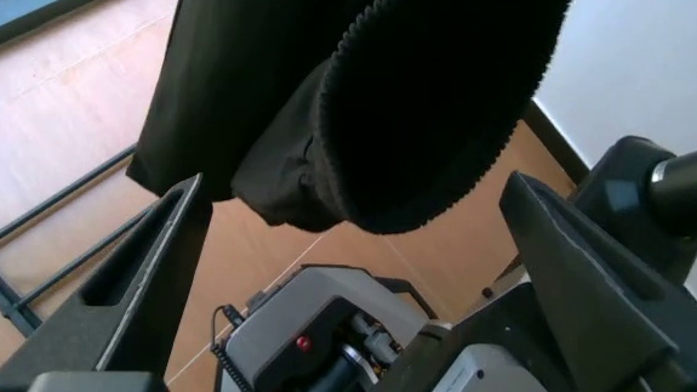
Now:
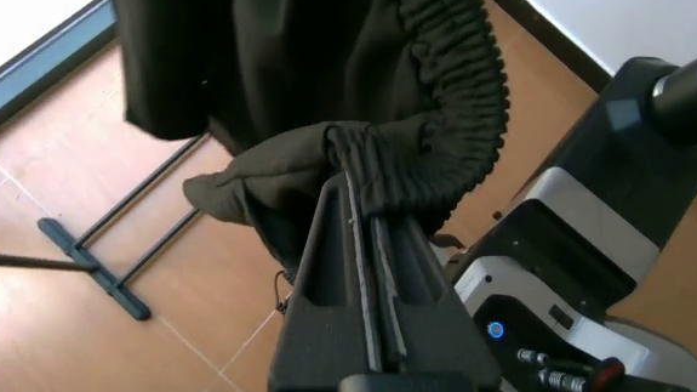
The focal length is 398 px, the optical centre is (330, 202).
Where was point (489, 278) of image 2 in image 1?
[480, 373]
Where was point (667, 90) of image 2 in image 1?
[668, 176]
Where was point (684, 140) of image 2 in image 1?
[679, 231]
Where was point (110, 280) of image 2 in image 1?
[10, 300]
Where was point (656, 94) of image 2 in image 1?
[655, 179]
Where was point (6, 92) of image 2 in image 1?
out of view
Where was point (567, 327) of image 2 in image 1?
out of view
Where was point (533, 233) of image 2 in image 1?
[528, 320]
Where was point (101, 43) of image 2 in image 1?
[38, 20]
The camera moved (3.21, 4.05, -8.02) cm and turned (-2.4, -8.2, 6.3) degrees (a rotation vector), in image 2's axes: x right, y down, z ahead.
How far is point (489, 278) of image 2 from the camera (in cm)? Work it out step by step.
Match in image 1: (480, 373)
Lens distortion: small
Without the rotation = (480, 373) rotated by (2.4, 8.2, -6.3) degrees = (564, 343)
Disparity in x = 564 − 489 = 75 px
Pixels from centre = 564 − 330 = 234 px
Depth = (focal length × move right − pixels from centre × move ahead) / disparity = (398 × 3.21 − 234 × (-8.02)) / 75 = (1277.58 − (-1876.68)) / 75 = 3154.26 / 75 = 42.1 cm
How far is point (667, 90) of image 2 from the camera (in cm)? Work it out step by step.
Match in image 1: (668, 176)
Lens distortion: small
Without the rotation = (668, 176) rotated by (2.4, 8.2, -6.3) degrees = (776, 108)
Disparity in x = 776 − 667 = 109 px
Pixels from centre = 776 − 330 = 446 px
Depth = (focal length × move right − pixels from centre × move ahead) / disparity = (398 × 3.21 − 446 × (-8.02)) / 109 = (1277.58 − (-3576.92)) / 109 = 4854.5 / 109 = 44.5 cm
